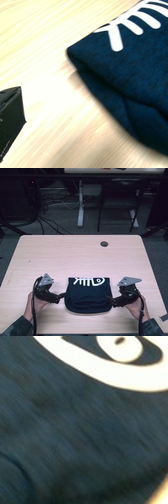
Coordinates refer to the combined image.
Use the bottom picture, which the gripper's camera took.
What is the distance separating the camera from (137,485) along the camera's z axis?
0.173 m

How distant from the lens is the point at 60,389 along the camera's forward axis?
0.654ft

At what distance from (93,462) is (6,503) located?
50 mm

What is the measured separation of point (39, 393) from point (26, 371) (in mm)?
19

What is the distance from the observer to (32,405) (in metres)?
0.191

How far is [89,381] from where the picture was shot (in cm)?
20.6

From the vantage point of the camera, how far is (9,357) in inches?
8.25

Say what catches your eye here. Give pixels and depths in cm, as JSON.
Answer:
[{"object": "garment", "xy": [9, 432], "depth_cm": 18.0}]

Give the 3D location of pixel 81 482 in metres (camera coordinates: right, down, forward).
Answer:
(-0.001, 0.033, 0.170)

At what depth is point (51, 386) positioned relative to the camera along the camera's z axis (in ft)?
0.653

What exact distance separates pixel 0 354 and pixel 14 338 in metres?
0.017

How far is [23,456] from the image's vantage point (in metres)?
0.168

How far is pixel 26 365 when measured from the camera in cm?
20.6

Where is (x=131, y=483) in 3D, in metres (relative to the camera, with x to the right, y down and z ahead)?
(0.025, 0.034, 0.173)
